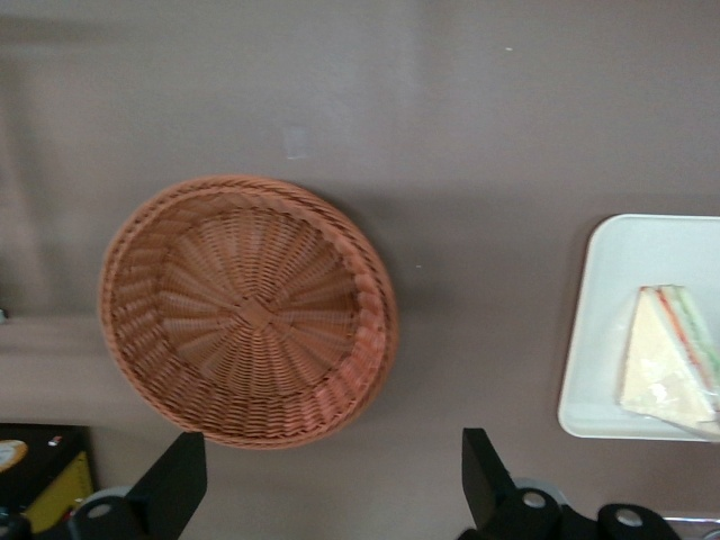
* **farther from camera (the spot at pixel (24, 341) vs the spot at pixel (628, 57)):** The spot at pixel (24, 341).
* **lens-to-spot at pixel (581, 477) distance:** 21.4 inches.
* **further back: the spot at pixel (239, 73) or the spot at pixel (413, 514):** The spot at pixel (413, 514).
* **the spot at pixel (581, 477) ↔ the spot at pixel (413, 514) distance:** 8.6 inches.
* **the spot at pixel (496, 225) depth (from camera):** 17.8 inches.
